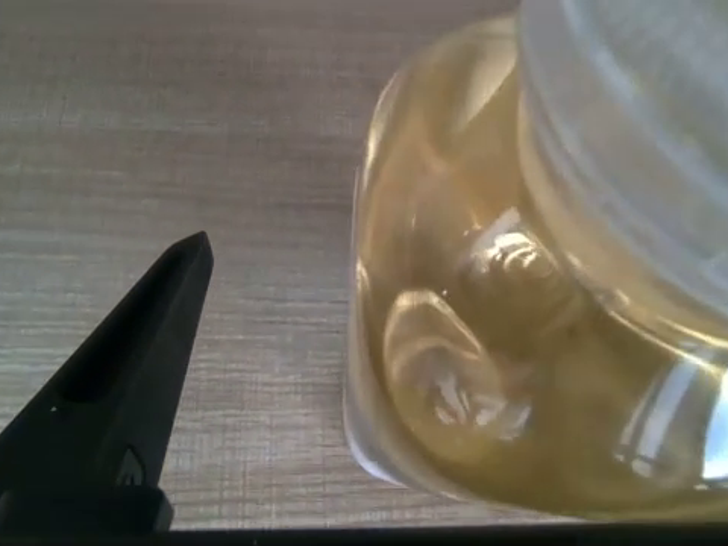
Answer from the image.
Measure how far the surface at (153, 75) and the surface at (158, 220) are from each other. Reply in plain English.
The real-world distance between the surface at (153, 75) and the surface at (158, 220) is approximately 2.9 inches.
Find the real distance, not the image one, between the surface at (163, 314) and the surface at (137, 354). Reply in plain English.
The actual distance between the surface at (163, 314) and the surface at (137, 354) is close to 0.4 inches.
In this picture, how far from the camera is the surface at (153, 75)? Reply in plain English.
The surface at (153, 75) sits 8.5 inches from the camera.
